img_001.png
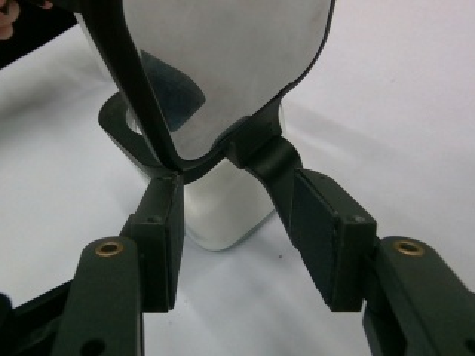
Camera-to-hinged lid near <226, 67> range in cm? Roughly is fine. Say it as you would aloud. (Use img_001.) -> Eight centimetres.
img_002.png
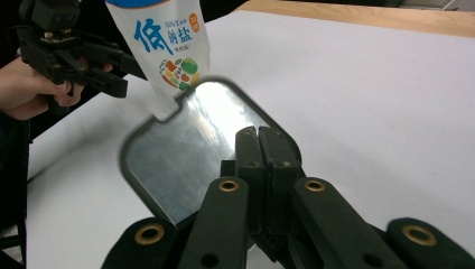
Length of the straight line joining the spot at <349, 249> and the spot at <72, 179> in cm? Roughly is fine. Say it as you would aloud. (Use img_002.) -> Thirty-eight centimetres.
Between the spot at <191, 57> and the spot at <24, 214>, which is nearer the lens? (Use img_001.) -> The spot at <191, 57>.
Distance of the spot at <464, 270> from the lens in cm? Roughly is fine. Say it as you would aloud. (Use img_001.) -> Fifteen centimetres.
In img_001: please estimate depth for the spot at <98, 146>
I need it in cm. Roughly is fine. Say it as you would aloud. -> Twenty-eight centimetres.
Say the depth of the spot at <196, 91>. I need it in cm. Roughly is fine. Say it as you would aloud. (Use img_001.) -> Eight centimetres.
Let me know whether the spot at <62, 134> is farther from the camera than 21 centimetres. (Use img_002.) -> Yes.
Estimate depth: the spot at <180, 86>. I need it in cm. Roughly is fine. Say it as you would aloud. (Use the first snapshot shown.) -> Eight centimetres.
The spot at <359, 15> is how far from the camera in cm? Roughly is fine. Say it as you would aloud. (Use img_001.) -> Thirty centimetres.
